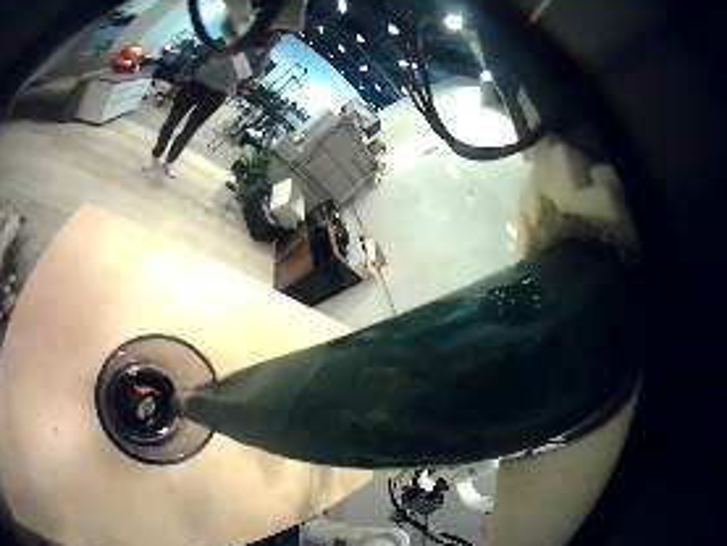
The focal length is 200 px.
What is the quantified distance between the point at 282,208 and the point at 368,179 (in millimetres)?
1090

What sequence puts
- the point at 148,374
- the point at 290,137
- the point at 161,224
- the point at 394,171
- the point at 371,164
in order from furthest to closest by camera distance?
the point at 394,171 > the point at 371,164 > the point at 290,137 > the point at 161,224 > the point at 148,374

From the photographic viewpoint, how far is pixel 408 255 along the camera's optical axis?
1.710 metres

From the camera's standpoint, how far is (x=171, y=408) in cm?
12.7

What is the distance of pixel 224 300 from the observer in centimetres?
42.8

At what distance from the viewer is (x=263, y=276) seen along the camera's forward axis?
166.6cm

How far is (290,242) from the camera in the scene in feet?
6.268

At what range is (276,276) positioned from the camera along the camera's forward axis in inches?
69.57

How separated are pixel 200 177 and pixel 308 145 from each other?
3.744 ft

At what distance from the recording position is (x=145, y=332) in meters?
0.207

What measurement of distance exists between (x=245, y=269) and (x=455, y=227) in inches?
70.18

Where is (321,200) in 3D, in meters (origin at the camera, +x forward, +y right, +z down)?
(2.240, -0.441, -0.847)

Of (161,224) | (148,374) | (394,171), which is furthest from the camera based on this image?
(394,171)

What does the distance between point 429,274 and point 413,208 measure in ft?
2.346

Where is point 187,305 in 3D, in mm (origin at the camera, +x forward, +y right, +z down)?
(323, -393, 58)

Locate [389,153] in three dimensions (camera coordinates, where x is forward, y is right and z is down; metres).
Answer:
(2.550, 0.431, -1.580)

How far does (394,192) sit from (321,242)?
996 millimetres

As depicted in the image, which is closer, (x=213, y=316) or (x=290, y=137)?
(x=213, y=316)

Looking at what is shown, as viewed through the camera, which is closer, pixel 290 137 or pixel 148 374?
pixel 148 374

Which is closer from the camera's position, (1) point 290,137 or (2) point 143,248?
(2) point 143,248

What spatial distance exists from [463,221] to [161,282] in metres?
1.874

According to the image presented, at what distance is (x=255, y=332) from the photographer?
47.4 centimetres

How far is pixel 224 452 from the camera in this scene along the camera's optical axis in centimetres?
21.7
